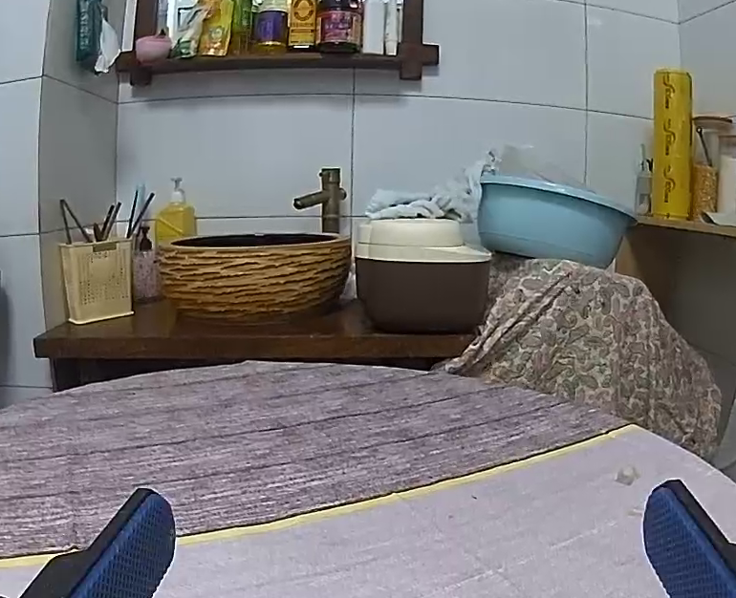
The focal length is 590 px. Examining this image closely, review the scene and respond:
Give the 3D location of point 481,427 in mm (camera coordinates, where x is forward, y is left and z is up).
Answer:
(576, -114, -130)

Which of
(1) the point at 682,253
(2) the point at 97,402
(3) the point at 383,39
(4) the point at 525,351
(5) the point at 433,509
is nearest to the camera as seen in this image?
(5) the point at 433,509

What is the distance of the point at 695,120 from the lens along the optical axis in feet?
3.902

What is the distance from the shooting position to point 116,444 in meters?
0.512

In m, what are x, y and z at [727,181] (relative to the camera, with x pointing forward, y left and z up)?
(1.098, -0.782, 0.269)

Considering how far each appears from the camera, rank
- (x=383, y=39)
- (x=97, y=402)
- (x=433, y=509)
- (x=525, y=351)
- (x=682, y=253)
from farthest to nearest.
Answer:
(x=682, y=253) > (x=383, y=39) > (x=525, y=351) > (x=97, y=402) > (x=433, y=509)

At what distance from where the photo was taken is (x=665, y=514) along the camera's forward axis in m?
0.096

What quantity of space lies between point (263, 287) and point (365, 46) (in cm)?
64.5

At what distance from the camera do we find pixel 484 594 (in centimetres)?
31.7

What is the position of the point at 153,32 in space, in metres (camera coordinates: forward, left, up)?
(1.270, 0.533, 0.655)

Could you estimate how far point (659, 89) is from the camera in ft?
3.996

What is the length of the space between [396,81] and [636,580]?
4.149ft

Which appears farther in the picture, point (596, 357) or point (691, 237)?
point (691, 237)

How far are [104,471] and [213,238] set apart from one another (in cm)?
87.5

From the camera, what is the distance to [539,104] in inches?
54.60

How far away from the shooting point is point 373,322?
101.8cm

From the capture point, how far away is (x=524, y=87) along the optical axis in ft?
4.523

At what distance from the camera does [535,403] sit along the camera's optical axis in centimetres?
63.6

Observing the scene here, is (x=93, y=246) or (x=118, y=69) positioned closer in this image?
(x=93, y=246)

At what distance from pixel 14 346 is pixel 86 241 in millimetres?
259

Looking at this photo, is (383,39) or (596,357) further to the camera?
(383,39)

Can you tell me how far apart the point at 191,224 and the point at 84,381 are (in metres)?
0.482

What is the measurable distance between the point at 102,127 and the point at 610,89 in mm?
1272
